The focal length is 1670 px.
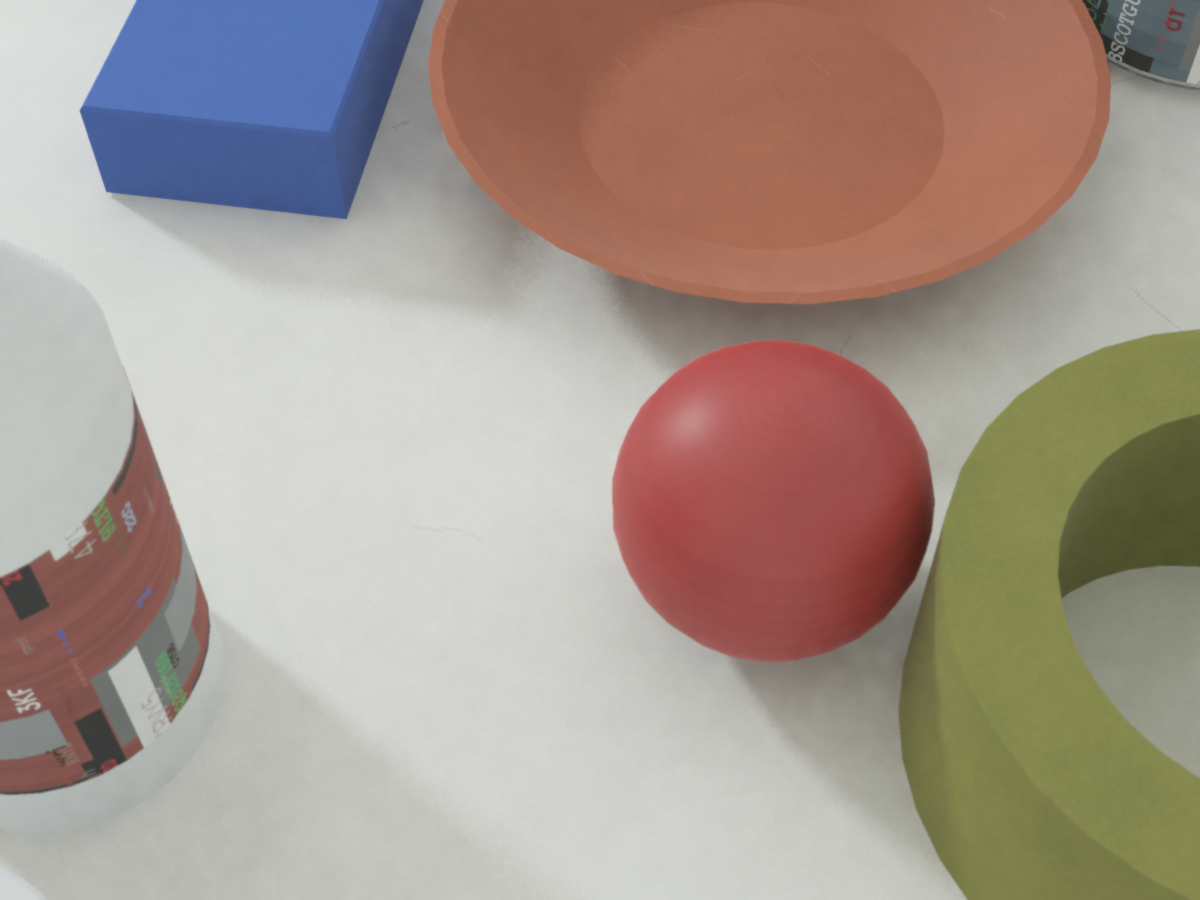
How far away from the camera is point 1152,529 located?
31.1 cm

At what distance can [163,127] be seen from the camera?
364 millimetres

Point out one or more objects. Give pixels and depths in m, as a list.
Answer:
- plate (774, 133): 0.390 m

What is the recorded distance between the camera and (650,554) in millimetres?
281

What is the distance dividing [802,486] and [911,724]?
0.051 m

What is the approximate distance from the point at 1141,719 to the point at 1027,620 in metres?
0.058

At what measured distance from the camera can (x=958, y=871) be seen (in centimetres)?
28.0

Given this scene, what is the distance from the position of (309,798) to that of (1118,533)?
0.154 m

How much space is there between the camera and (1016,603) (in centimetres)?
26.0

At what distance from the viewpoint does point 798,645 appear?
0.924ft

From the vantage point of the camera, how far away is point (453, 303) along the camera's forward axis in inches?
14.32

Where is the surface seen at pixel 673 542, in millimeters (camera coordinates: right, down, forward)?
(12, 15, 276)

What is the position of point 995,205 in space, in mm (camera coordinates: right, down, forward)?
(85, -52, 359)

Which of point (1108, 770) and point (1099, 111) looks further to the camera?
point (1099, 111)

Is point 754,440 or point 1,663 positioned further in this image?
point 754,440

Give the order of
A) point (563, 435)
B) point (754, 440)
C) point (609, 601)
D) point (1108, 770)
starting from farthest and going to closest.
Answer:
point (563, 435), point (609, 601), point (754, 440), point (1108, 770)

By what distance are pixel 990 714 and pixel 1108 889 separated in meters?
0.030

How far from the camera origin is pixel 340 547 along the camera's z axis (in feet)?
1.067
